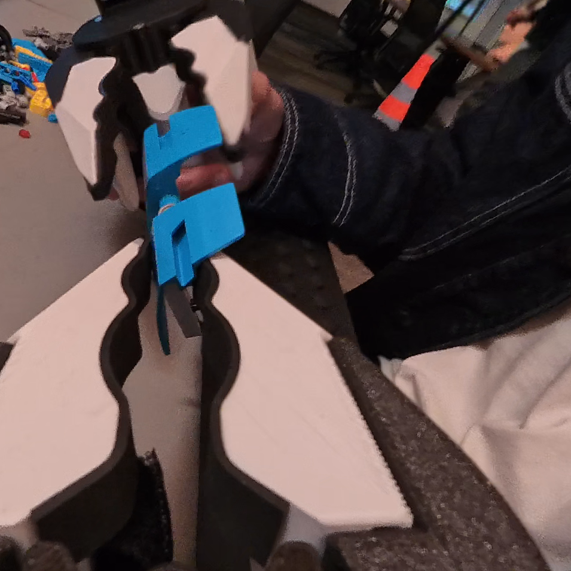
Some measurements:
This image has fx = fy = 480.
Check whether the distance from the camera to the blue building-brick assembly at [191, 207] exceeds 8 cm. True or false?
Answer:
True.
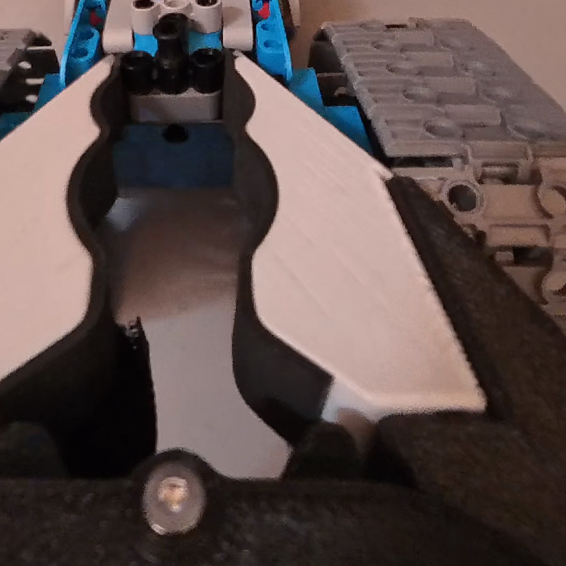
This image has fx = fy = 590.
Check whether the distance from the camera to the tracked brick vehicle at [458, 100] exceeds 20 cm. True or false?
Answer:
False.
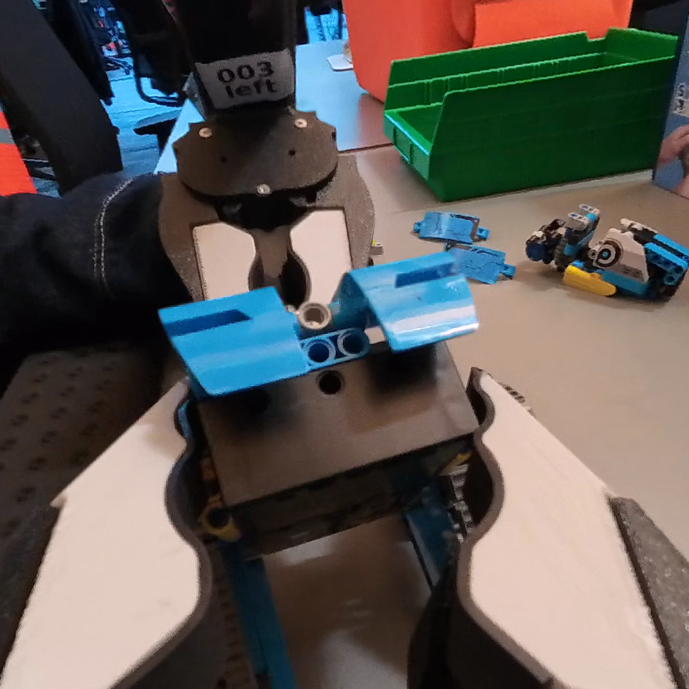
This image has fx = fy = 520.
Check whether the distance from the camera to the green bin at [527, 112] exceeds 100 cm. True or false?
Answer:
False.
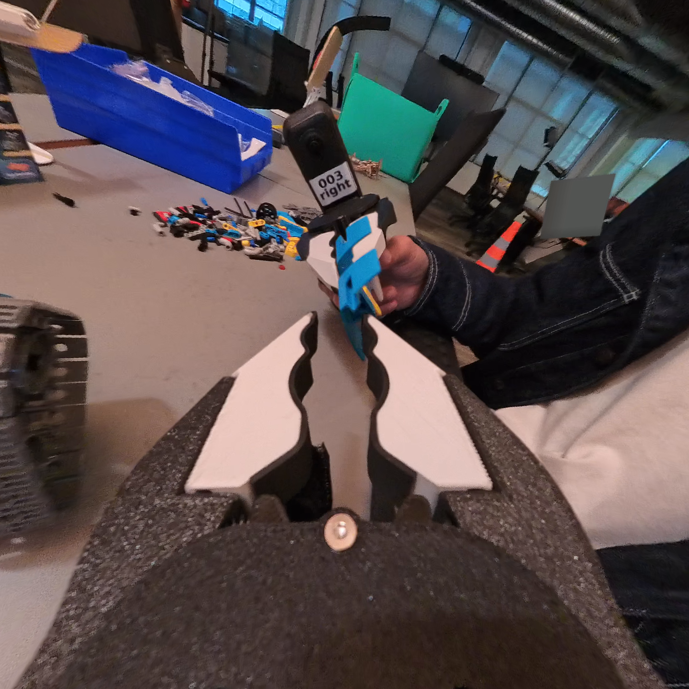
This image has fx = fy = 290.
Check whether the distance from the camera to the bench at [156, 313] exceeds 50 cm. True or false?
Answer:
False.
